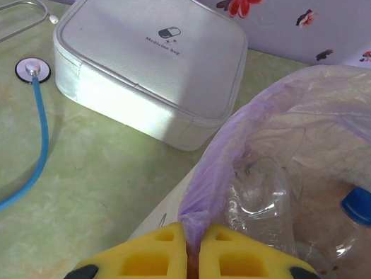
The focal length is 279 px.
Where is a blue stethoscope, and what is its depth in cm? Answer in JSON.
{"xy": [43, 126], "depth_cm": 36.7}
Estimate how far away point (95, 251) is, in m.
0.335
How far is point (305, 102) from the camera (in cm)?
16.6
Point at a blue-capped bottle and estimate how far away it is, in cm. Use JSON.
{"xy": [360, 207], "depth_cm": 21.5}
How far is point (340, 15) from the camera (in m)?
0.584
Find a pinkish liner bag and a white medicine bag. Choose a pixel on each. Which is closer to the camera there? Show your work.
Pinkish liner bag: at (210, 176), depth ≈ 10.0 cm
White medicine bag: at (150, 51), depth ≈ 38.4 cm
Compare the depths: 10.0 < 38.4
Closer: pinkish liner bag
